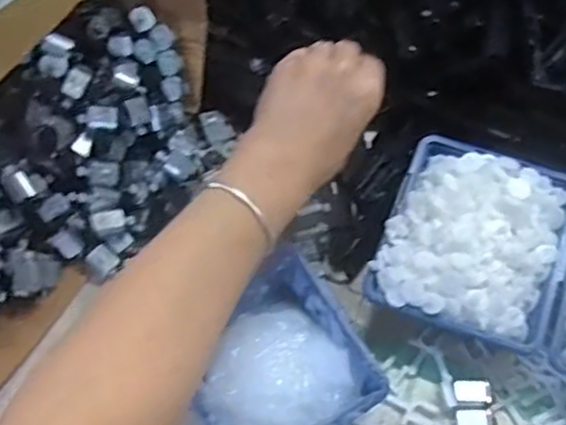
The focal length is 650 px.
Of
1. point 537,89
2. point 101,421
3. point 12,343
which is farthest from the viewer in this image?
point 537,89

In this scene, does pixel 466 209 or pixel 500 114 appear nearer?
pixel 466 209

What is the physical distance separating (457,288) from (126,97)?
29.1 centimetres

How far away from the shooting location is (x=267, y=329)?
43.2 cm

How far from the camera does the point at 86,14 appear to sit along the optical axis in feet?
1.780

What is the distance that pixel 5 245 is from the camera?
1.594ft

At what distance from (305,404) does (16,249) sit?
244mm

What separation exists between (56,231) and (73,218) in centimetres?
1.7

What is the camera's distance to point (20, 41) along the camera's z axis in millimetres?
473

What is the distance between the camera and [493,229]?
430 mm

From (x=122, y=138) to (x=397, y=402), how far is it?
29.0cm

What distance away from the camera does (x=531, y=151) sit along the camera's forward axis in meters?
0.511

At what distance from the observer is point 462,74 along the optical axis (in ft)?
1.788

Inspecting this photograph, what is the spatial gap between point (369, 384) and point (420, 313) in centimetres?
5.8

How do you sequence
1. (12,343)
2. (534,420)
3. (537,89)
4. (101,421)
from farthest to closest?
(537,89)
(12,343)
(534,420)
(101,421)

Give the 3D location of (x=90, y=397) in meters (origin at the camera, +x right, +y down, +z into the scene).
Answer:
(-0.074, 0.072, 0.252)

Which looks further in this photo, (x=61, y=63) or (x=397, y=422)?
(x=61, y=63)

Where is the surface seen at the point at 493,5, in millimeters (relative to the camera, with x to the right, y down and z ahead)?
(179, -175, 552)

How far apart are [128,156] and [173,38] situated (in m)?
0.103

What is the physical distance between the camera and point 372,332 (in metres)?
0.469

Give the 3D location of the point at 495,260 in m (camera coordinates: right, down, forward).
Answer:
(0.144, 0.032, 0.426)

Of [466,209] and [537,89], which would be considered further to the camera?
[537,89]

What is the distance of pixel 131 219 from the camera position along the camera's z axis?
504 millimetres
